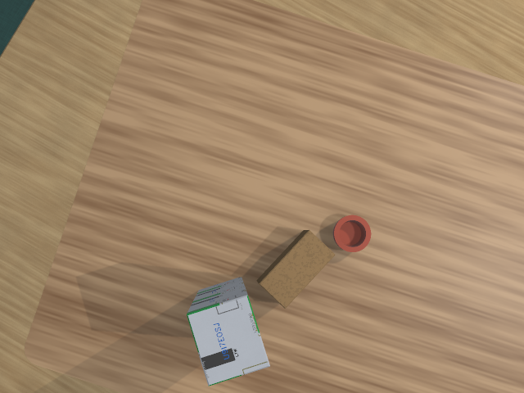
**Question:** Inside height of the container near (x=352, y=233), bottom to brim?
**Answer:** Approx. 1.3 cm

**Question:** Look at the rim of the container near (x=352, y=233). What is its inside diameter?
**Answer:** Approx. 2.4 cm

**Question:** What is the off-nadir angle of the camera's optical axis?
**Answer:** Approx. 5°

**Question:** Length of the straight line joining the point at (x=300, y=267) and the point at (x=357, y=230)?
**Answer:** Approx. 7.3 cm

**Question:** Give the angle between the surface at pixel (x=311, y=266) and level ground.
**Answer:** Approx. 0°

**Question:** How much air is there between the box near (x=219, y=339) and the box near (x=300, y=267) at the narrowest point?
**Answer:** Approx. 1.2 cm

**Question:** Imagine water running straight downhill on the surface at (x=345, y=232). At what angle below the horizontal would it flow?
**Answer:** Approx. 0°

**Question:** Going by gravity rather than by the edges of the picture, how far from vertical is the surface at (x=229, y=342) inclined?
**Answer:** Approx. 90°

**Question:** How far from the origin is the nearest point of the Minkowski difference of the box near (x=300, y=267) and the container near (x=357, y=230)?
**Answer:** Approx. 1.0 cm

